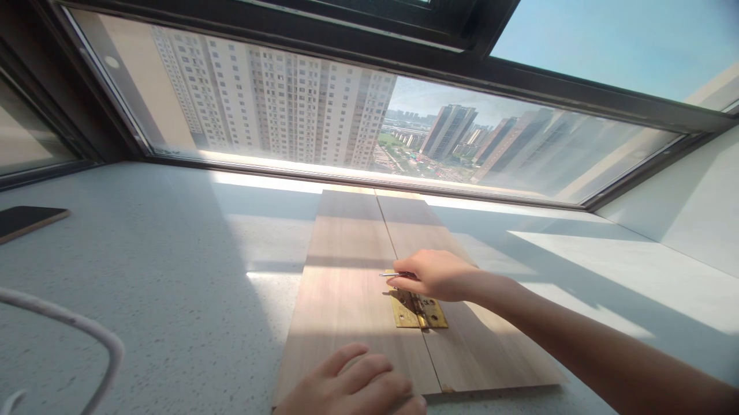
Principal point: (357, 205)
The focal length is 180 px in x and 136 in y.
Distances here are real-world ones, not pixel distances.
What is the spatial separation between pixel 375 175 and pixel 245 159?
48.2 cm

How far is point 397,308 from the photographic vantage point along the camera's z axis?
0.255 m

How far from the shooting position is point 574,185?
878mm

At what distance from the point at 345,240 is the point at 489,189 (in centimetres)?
79.6

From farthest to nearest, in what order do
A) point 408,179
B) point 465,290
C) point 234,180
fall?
1. point 408,179
2. point 234,180
3. point 465,290

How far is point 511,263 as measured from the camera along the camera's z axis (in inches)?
16.35

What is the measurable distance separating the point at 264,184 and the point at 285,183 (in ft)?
0.201

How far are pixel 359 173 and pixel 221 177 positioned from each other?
0.466 meters

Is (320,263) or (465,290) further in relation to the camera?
(320,263)

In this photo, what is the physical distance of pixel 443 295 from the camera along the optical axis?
0.698 ft

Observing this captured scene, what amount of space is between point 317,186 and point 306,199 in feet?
0.347

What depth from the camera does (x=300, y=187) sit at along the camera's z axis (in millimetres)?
560

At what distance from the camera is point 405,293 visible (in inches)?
10.85

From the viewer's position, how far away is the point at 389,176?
0.766 metres

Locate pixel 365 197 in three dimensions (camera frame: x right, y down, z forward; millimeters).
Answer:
(24, -32, 553)

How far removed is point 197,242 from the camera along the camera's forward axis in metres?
0.325

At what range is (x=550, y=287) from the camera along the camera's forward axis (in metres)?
0.369

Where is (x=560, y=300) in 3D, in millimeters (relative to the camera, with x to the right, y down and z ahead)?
(368, 228, 325)

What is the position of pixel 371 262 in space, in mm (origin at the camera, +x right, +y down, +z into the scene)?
(25, 139, 325)

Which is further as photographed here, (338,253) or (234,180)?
(234,180)

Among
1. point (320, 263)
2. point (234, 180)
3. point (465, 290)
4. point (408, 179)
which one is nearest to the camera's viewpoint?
point (465, 290)

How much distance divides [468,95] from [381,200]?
1.434ft
